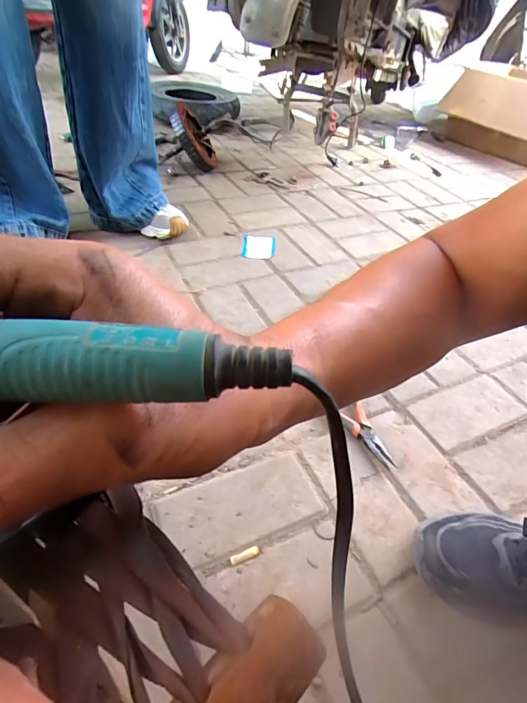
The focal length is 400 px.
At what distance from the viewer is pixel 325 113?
1.228 meters

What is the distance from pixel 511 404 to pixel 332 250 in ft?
1.738

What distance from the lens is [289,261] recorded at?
91.9 centimetres

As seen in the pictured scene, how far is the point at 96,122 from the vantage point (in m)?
0.742

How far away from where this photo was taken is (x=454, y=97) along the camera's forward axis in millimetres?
1458

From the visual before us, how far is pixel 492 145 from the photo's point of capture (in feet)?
4.918

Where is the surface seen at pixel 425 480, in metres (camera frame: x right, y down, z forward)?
(0.218, 0.173, 0.533)

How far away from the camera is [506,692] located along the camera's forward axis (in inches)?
14.71

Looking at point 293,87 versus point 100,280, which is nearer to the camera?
point 100,280

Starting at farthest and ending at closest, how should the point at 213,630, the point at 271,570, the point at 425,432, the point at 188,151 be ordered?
the point at 188,151 > the point at 425,432 > the point at 271,570 > the point at 213,630

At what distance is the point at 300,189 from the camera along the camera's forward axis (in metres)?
1.237

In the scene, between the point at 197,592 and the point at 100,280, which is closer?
the point at 100,280

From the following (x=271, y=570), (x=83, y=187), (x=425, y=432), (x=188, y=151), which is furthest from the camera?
(x=188, y=151)

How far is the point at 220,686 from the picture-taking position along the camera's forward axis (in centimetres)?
13.3

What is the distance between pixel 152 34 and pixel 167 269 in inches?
82.83

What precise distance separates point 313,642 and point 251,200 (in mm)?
1160

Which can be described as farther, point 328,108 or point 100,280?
point 328,108

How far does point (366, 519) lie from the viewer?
48.5cm

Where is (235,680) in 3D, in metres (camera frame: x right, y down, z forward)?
(-0.009, 0.112, 0.134)

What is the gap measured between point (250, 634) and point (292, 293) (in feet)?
2.373

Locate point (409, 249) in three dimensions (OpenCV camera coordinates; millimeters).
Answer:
(102, -71, 277)

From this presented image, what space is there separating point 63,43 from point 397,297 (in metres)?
0.779

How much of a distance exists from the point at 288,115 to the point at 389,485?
165.0 centimetres
